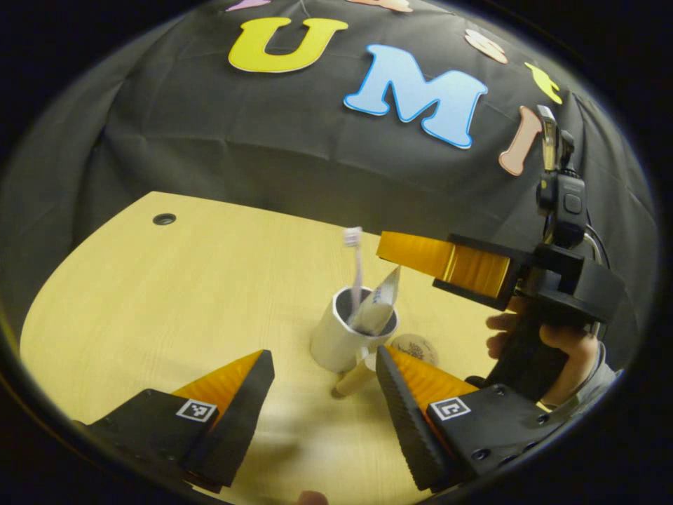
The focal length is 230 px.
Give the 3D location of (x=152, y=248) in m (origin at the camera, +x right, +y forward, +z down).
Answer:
(-0.369, 0.341, -0.011)

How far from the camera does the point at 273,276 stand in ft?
1.309

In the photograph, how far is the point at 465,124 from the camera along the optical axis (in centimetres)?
54.1

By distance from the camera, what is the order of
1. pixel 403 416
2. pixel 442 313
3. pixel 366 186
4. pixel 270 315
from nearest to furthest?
pixel 403 416 → pixel 270 315 → pixel 442 313 → pixel 366 186

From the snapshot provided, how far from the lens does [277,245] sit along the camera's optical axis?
0.491m

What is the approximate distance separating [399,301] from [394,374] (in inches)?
14.64

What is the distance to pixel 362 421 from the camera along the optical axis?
0.207 metres

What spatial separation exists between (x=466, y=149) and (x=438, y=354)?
0.706 metres

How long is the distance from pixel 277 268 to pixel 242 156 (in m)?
0.425

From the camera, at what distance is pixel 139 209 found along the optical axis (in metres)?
0.433

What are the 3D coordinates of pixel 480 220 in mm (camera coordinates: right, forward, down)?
(550, 721, -140)

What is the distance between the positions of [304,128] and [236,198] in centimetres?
33.0

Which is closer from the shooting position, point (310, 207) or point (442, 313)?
point (442, 313)

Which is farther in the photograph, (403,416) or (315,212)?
(315,212)

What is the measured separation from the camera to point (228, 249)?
1.388 ft

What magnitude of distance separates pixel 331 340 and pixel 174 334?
0.703ft

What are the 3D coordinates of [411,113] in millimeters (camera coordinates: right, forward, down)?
(233, 533, -481)

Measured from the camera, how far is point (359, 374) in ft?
0.640

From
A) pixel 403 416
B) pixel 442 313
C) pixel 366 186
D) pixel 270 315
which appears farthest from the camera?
pixel 366 186

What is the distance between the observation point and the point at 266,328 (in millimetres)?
297

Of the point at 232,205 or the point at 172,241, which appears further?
the point at 232,205

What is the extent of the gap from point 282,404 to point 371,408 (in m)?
0.118

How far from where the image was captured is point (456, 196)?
2.301 feet
